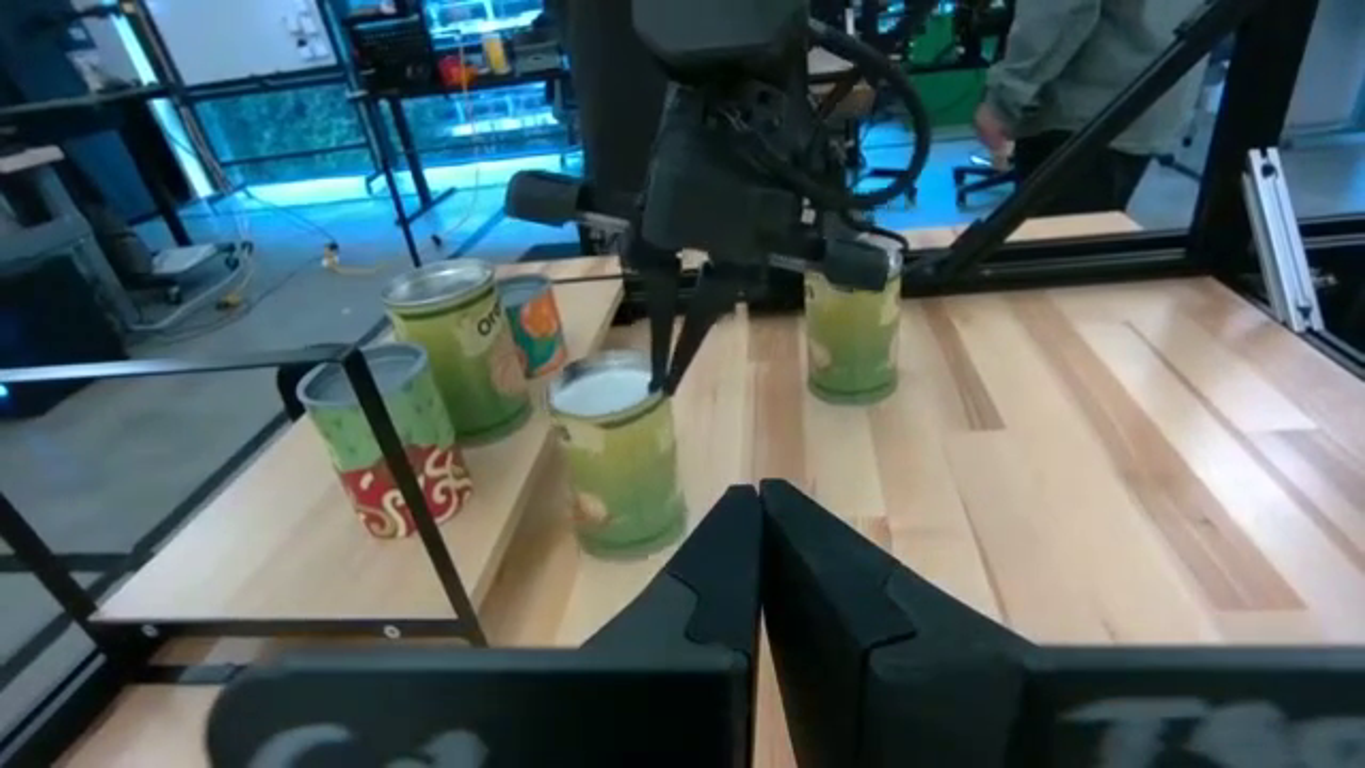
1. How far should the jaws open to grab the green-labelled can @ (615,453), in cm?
5.9 centimeters
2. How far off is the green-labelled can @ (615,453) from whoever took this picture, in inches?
14.2 inches
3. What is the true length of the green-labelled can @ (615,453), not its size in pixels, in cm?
11.2 centimeters
